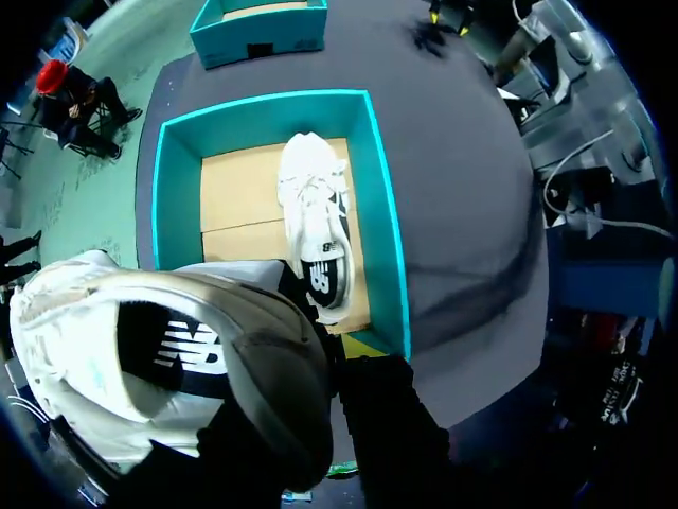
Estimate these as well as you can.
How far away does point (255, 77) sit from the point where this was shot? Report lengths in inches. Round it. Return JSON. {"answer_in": 14}
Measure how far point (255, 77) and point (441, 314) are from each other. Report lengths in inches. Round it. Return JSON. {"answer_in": 26}
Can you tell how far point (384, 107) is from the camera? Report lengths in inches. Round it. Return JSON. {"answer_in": 16}
